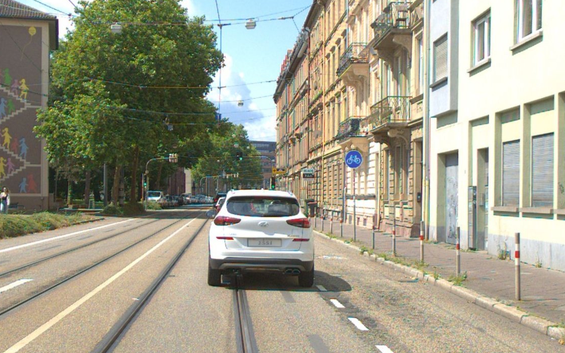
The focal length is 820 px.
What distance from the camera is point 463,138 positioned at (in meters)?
24.3

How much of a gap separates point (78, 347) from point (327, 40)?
4920 centimetres

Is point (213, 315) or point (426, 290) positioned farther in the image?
point (426, 290)

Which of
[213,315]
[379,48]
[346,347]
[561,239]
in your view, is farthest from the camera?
[379,48]

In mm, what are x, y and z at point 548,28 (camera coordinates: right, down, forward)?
(5694, -3030, 17818)

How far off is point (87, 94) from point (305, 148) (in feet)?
72.7

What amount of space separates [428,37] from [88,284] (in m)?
17.7

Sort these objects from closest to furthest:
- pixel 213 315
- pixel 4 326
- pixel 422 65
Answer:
pixel 4 326 → pixel 213 315 → pixel 422 65

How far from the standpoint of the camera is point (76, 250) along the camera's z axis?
2238cm

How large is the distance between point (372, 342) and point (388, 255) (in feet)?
39.9

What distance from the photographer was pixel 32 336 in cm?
858

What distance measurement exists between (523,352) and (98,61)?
164 feet

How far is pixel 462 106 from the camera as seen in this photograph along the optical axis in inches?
960

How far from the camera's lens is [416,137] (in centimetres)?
3021

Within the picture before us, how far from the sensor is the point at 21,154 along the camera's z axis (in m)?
60.7

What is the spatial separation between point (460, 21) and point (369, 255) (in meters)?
7.31

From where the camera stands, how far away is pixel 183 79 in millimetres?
62576

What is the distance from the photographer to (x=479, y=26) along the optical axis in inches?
929

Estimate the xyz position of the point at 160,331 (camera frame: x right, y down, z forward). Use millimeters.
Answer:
(-1398, 1682, 9243)

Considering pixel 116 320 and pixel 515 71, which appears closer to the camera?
pixel 116 320

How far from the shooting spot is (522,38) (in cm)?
2000

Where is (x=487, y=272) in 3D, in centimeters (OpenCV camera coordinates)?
(404, 181, 1618)

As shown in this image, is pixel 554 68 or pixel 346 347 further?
pixel 554 68
